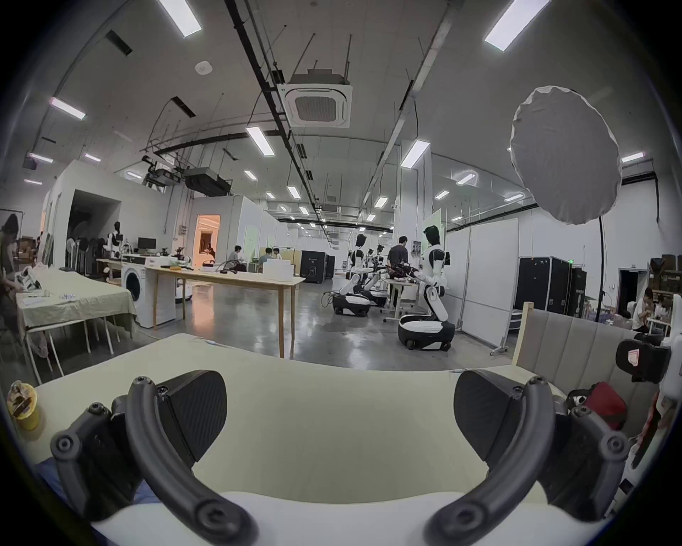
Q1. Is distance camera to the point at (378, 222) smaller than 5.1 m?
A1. No.

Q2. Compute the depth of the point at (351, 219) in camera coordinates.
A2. The camera is 8.76 m from the point at (351, 219).

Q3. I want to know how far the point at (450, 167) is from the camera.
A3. It's roughly 6.16 m from the lens.

